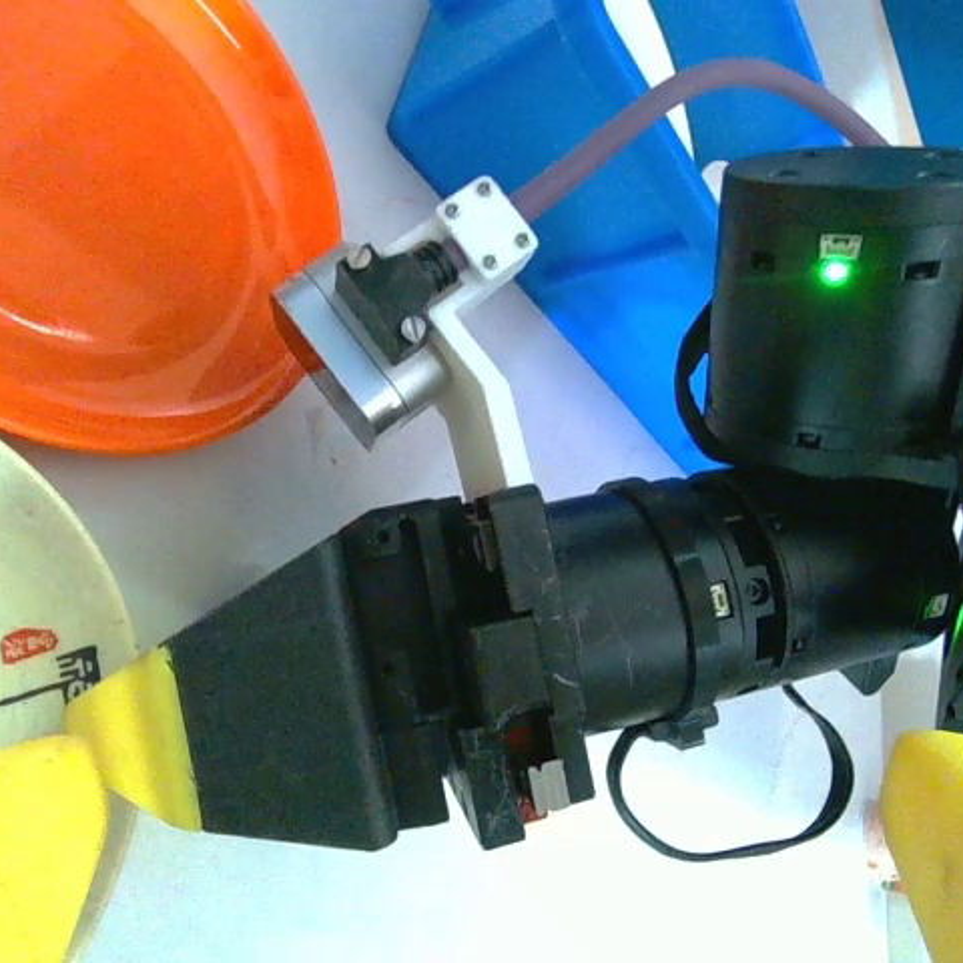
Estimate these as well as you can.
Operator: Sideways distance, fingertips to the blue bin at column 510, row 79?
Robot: right by 0.3 in
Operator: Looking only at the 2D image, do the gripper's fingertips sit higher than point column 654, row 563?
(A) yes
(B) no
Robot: B
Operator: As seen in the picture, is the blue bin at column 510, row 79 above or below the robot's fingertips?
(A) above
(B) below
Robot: A
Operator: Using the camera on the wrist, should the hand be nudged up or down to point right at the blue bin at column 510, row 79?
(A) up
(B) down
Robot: A
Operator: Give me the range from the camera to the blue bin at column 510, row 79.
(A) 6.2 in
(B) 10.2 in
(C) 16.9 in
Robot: B
